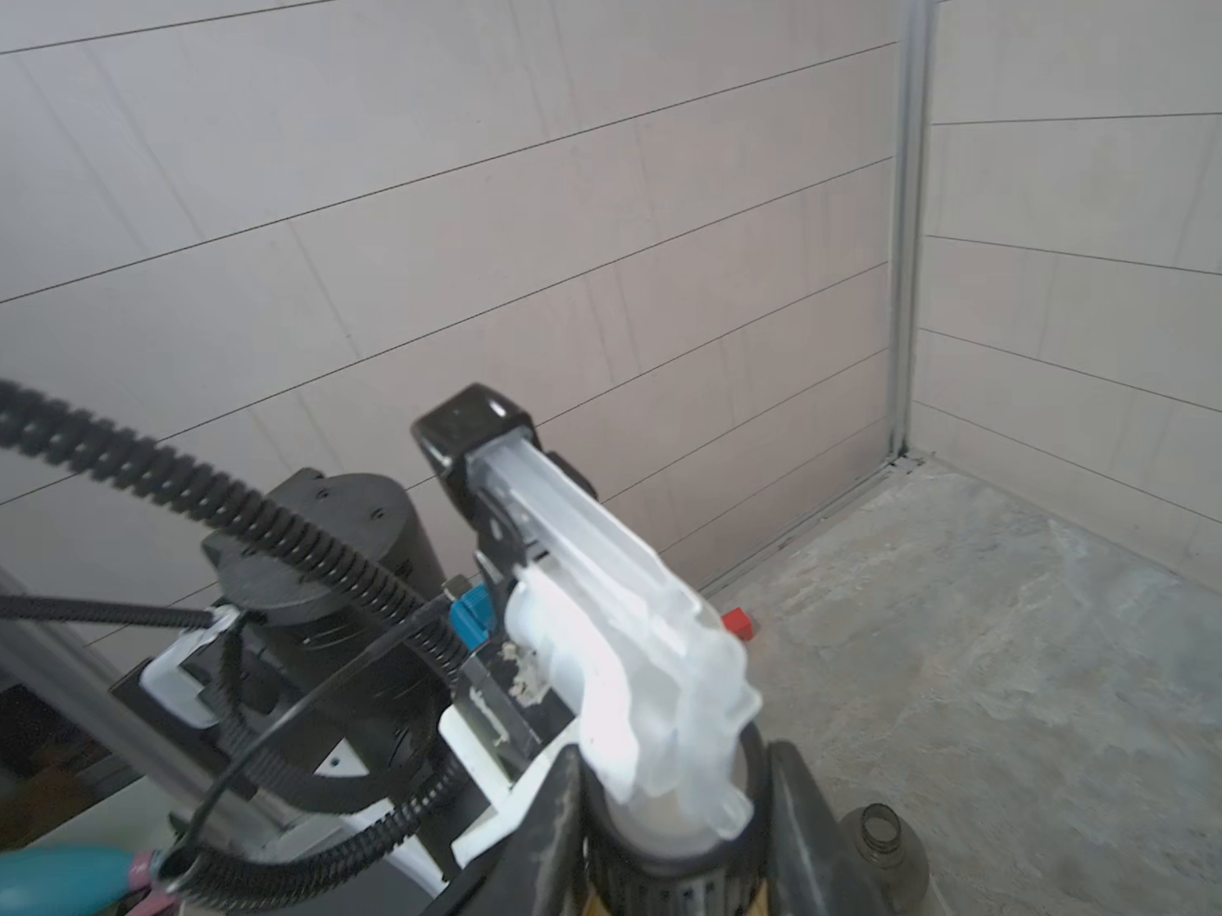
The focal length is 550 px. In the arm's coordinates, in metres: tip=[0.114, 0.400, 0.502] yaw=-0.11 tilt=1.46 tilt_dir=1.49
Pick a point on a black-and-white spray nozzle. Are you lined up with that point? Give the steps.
Black-and-white spray nozzle: at (618, 630)
Where the gripper would land if it went straight down: (676, 770)
Gap right in the image ≈ -0.002 m
Gap up in the image ≈ 0.003 m
Image right, in the arm's axes = (cos(yaw), sin(yaw)) = (cos(-0.11), sin(-0.11)) = (0.994, -0.110)
Image up, in the arm's axes = (-sin(yaw), cos(yaw)) = (0.110, 0.994)
Move = gap right * image right + gap up * image up = -0.002 * (0.994, -0.110) + 0.003 * (0.110, 0.994) = (-0.002, 0.003) m
New position = tip + move = (0.114, 0.400) + (-0.002, 0.003) = (0.112, 0.403) m
Length of the move = sqrt((-0.002)^2 + 0.003^2) = 0.004 m
Lined up (within 0.02 m)? 0.004 < 0.02, so yes
